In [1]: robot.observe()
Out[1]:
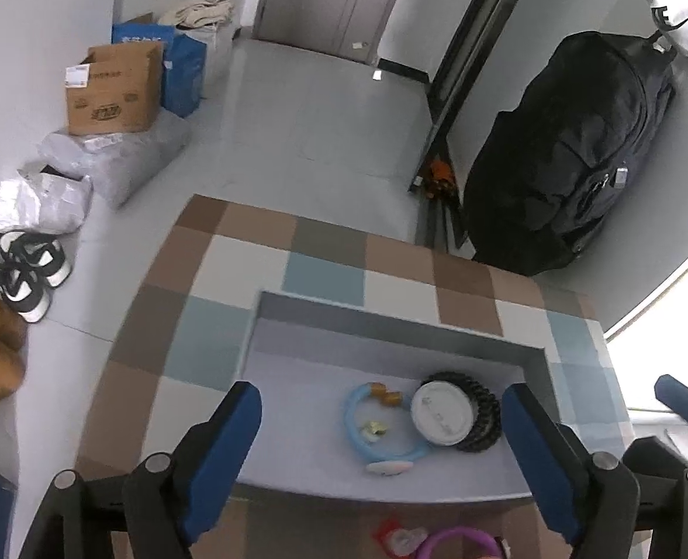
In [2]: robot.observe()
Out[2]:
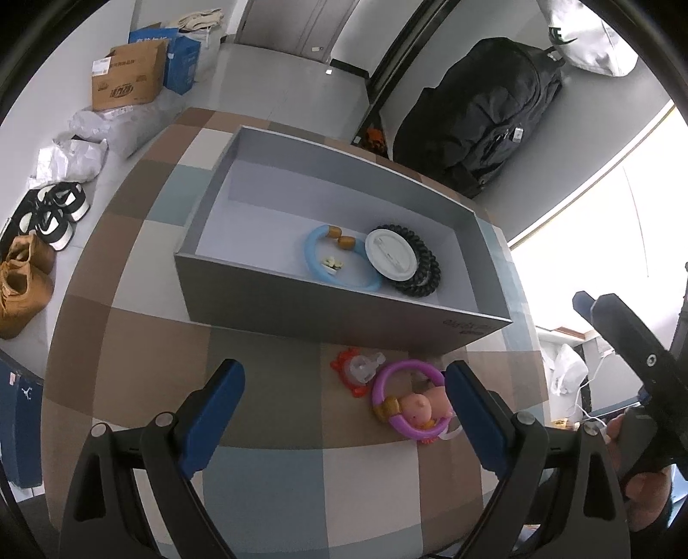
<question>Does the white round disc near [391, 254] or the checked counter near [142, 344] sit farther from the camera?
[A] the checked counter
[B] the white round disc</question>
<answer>B</answer>
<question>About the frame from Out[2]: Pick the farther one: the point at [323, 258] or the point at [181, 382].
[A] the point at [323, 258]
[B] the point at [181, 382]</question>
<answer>A</answer>
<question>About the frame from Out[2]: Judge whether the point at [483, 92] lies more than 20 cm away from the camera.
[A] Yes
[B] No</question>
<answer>A</answer>
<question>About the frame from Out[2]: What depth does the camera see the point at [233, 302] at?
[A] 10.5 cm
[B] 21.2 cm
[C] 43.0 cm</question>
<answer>A</answer>
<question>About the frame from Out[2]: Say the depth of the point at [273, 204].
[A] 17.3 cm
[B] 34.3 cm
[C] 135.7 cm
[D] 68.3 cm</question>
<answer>A</answer>
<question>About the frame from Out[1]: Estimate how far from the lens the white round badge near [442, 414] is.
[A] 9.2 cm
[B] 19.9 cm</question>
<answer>B</answer>
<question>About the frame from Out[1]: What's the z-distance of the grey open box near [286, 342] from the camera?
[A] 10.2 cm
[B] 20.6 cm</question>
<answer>B</answer>
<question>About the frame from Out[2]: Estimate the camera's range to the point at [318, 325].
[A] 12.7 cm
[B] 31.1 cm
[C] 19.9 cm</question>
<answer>A</answer>
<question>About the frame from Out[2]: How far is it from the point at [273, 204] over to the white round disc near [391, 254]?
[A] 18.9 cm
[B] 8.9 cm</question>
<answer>B</answer>
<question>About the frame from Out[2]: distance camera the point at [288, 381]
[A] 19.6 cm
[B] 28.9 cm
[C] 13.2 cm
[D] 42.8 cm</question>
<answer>C</answer>
